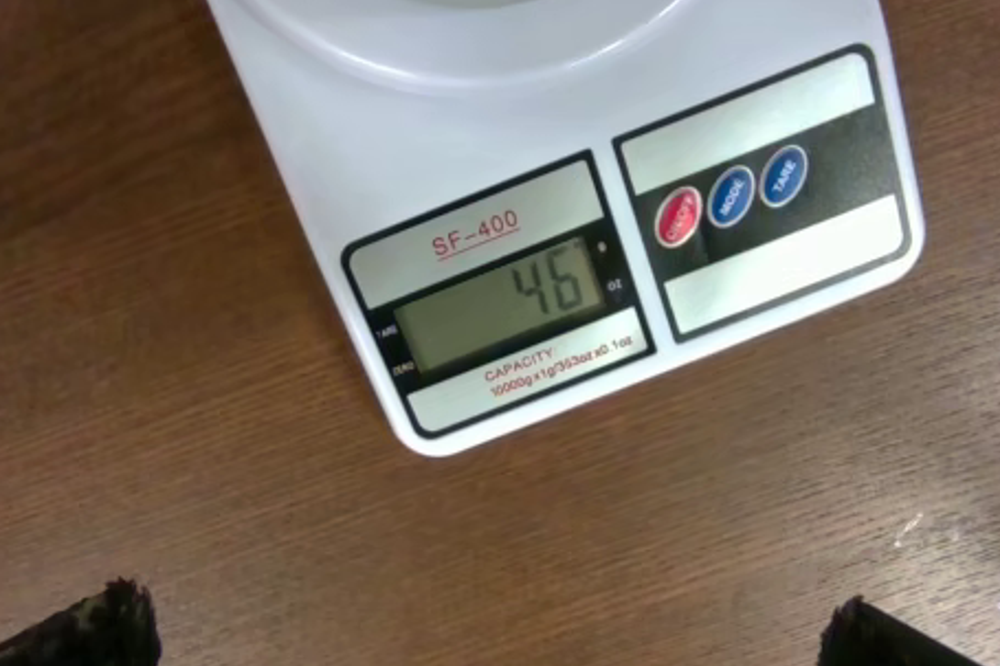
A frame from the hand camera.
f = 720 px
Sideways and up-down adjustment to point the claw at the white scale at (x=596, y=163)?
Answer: Right 24 mm; up 43 mm.
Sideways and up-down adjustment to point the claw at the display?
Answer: Right 10 mm; up 11 mm.
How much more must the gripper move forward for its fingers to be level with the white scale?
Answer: About 114 mm.
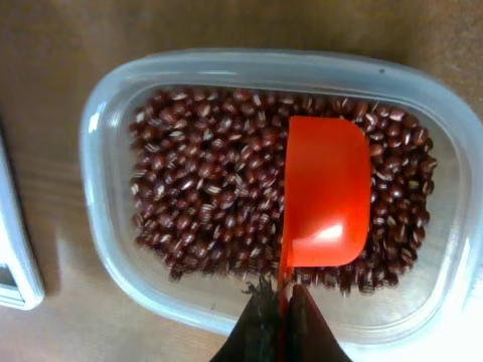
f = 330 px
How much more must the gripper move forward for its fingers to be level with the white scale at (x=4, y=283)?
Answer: About 134 mm.
